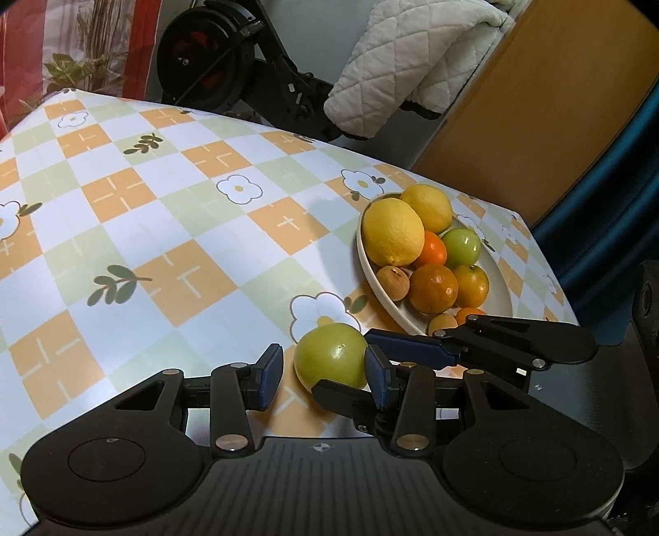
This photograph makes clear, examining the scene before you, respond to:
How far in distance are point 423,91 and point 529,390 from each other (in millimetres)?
763

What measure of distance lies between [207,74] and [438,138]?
2.874ft

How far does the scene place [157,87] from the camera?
103.6 centimetres

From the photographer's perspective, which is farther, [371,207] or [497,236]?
[497,236]

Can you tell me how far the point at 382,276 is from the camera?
0.245m

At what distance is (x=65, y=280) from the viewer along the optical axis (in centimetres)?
15.8

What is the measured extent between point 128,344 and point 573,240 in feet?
2.600

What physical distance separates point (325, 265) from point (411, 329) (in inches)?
3.50

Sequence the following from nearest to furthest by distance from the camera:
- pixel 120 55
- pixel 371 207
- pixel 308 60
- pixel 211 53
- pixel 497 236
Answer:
pixel 371 207, pixel 497 236, pixel 120 55, pixel 211 53, pixel 308 60

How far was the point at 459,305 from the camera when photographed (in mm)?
268

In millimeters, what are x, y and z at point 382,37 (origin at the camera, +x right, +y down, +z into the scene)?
(145, -574, 556)

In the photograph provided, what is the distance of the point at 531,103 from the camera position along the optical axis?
427 mm

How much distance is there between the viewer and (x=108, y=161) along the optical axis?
0.230 metres

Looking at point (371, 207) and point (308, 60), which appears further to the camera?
point (308, 60)

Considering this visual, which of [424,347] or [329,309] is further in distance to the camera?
[329,309]

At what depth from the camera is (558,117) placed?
16.39 inches

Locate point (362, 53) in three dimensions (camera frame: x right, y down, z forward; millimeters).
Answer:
(100, -553, 605)

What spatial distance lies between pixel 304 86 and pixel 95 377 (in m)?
0.808

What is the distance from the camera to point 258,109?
1000mm

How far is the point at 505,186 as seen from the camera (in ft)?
1.880

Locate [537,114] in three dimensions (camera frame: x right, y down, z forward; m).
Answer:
(0.432, -0.328, 0.435)

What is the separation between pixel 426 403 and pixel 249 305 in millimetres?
155

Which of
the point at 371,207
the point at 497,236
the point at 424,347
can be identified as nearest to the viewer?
the point at 424,347
